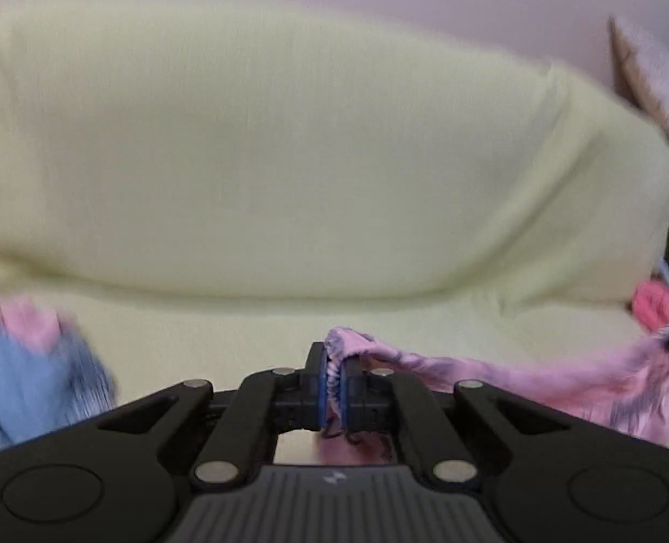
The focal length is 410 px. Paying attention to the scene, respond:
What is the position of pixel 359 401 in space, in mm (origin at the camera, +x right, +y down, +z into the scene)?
(7, 34, 103)

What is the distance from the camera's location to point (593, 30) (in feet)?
2.60

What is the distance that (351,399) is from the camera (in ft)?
0.34

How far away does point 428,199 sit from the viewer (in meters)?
0.61

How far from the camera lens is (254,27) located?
0.46m

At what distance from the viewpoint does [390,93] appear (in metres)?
0.52

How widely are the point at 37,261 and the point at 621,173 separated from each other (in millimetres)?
1068

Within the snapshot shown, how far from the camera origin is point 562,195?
0.65 meters

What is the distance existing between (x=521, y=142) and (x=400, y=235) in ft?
0.85

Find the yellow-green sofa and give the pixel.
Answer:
(281, 166)

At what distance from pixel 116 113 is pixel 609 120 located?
82.2 centimetres

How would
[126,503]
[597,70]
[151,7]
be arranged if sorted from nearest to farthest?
[126,503] → [151,7] → [597,70]

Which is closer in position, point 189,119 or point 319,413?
point 319,413

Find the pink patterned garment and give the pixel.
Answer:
(499, 371)

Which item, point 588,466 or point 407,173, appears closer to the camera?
point 588,466

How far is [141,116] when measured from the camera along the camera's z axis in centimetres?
47.0

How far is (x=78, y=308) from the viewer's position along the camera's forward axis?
497mm

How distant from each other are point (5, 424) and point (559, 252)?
0.87 m

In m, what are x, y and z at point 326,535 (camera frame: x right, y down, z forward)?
(-0.001, 0.037, 0.048)
